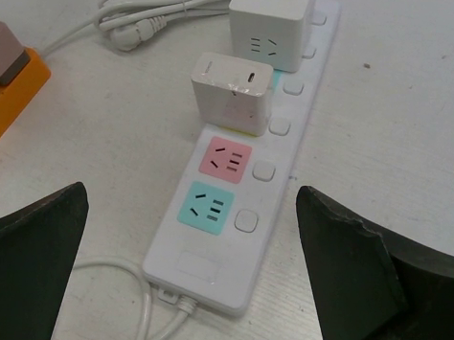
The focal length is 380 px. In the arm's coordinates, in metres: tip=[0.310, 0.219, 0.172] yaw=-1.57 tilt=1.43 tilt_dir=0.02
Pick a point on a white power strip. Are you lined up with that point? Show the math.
White power strip: pixel (207, 250)
Where the gripper would land if it went straight down: (216, 270)
Offset right in the picture ≈ -0.006 m
Offset up in the picture ≈ 0.013 m
Picture right, in the arm's axes = (cos(yaw), sin(yaw)) = (cos(-1.57), sin(-1.57)) = (0.001, -1.000)
Picture up, in the arm's axes = (-sin(yaw), cos(yaw)) = (1.000, 0.001)
Move = offset right × picture right + offset up × picture up = -0.006 × (0.001, -1.000) + 0.013 × (1.000, 0.001) = (0.013, 0.006) m
Goal = tip + move = (0.310, 0.219) + (0.013, 0.006) = (0.323, 0.225) m
Length of the move = √(0.013² + 0.006²) = 0.014 m
Lined up (within 0.02 m)? 0.014 < 0.02, so yes
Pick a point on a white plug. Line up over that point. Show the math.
White plug: pixel (232, 87)
Where the gripper would land if it went straight down: (216, 270)
Offset right in the picture ≈ 0.016 m
Offset up in the picture ≈ 0.108 m
Picture right, in the arm's axes = (cos(yaw), sin(yaw)) = (cos(-1.57), sin(-1.57)) = (0.001, -1.000)
Picture up, in the arm's axes = (-sin(yaw), cos(yaw)) = (1.000, 0.001)
Move = offset right × picture right + offset up × picture up = 0.016 × (0.001, -1.000) + 0.108 × (1.000, 0.001) = (0.108, -0.016) m
Goal = tip + move = (0.310, 0.219) + (0.108, -0.016) = (0.418, 0.203) m
Length of the move = √(0.108² + (-0.016)²) = 0.109 m
Lined up to begin with (within 0.02 m)? 0.109 ≥ 0.02, so no
